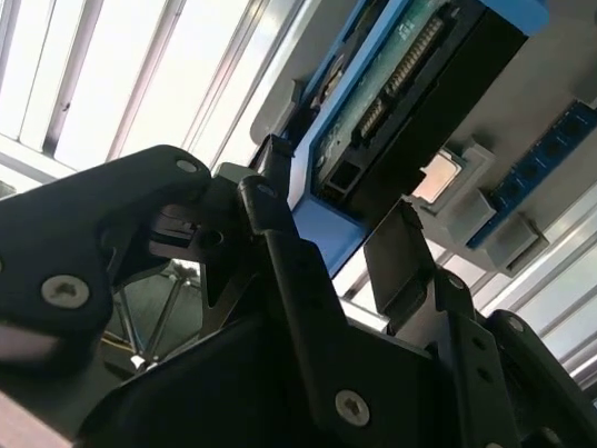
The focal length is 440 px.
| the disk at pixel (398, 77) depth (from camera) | 4 inches. |
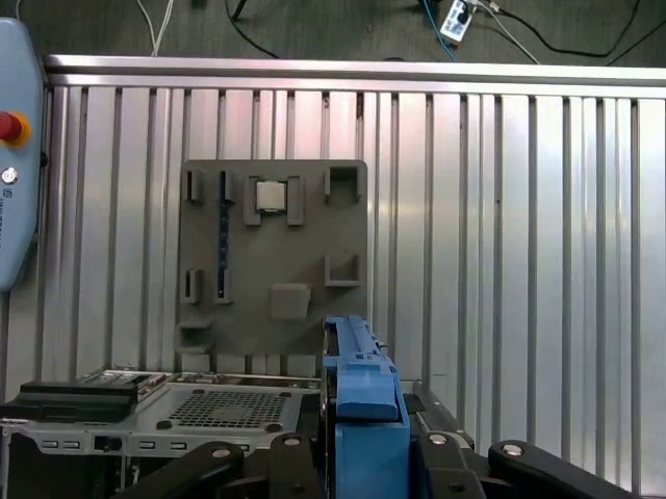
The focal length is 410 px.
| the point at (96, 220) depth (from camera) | 18 inches. |
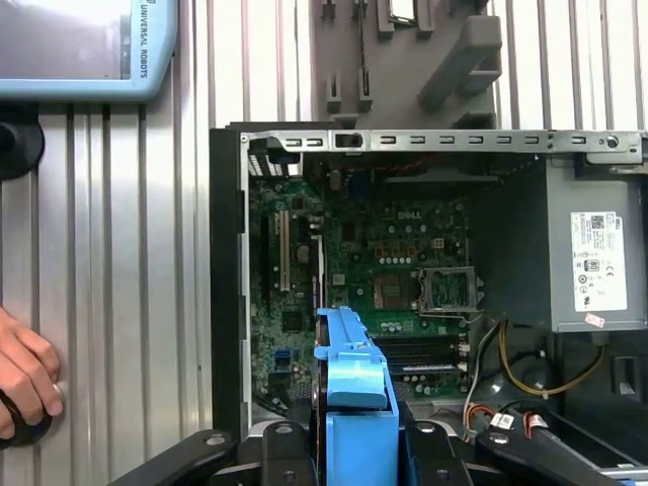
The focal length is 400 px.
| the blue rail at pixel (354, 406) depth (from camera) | 5 inches. |
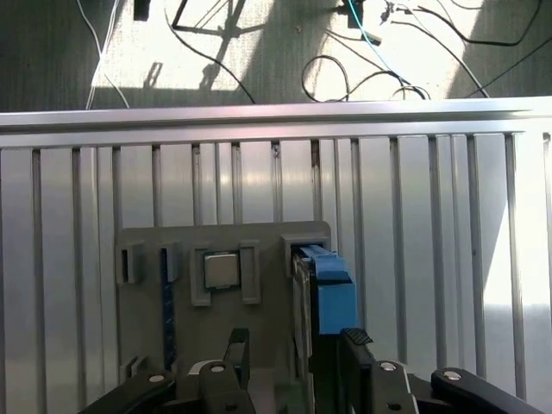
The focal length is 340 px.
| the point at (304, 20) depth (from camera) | 47 inches. |
